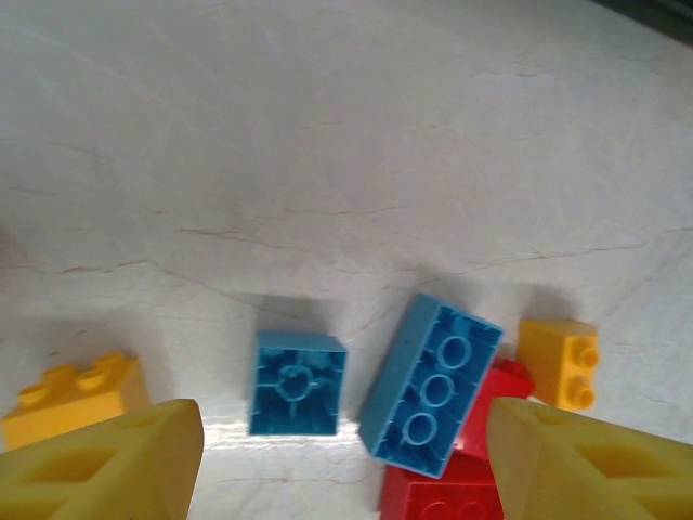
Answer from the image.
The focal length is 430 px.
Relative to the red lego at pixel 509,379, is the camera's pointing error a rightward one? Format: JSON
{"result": "no"}

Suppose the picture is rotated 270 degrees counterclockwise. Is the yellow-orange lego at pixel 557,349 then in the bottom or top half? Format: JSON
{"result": "bottom"}

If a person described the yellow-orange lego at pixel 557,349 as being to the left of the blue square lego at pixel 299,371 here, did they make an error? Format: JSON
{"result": "yes"}

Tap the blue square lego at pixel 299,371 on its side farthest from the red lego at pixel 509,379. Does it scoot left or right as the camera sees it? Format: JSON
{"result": "right"}

